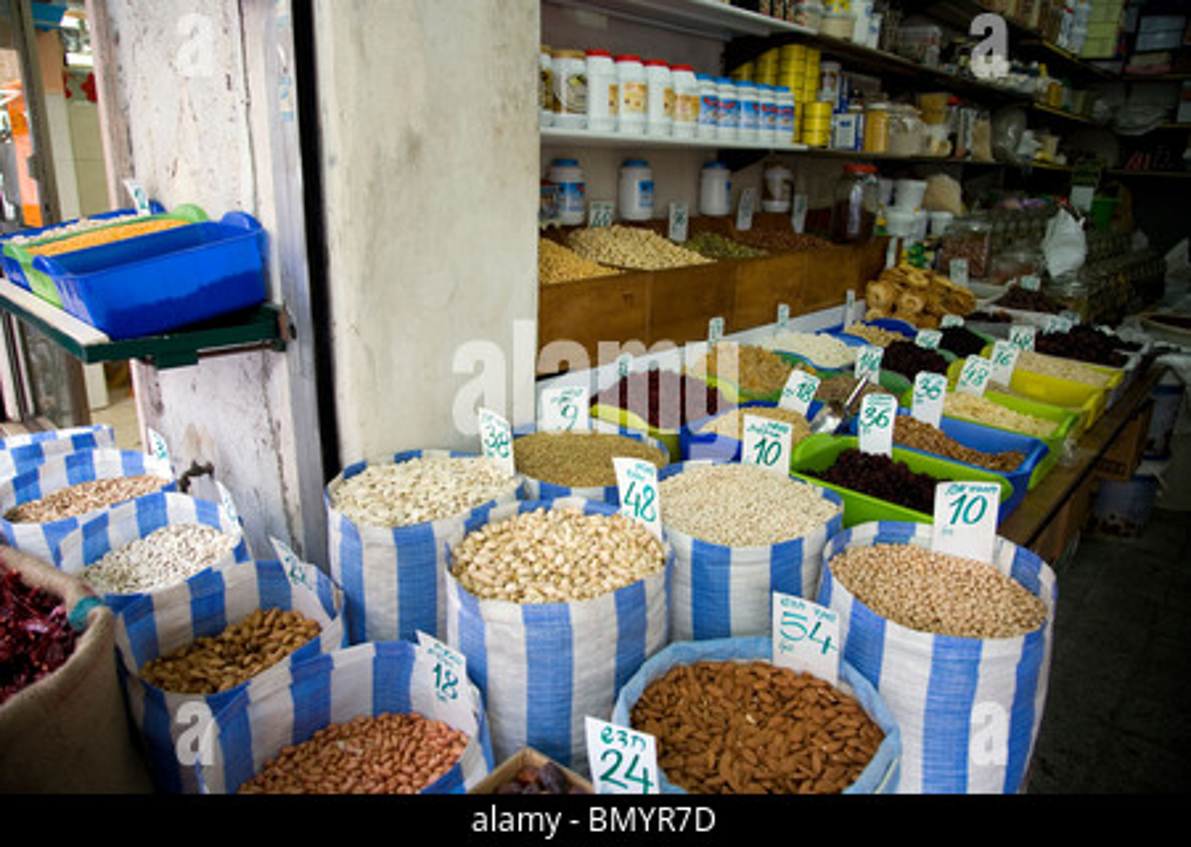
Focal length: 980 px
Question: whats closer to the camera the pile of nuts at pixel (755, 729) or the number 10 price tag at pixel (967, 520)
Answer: pile of nuts

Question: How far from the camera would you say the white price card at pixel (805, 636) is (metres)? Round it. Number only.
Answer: 1.5

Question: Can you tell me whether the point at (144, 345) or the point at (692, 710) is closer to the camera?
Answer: point at (692, 710)

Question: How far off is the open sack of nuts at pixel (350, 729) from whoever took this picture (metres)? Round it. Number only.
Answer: 1.6

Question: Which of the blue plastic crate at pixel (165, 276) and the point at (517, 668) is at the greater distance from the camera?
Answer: blue plastic crate at pixel (165, 276)

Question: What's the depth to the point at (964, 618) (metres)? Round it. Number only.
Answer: 1.6

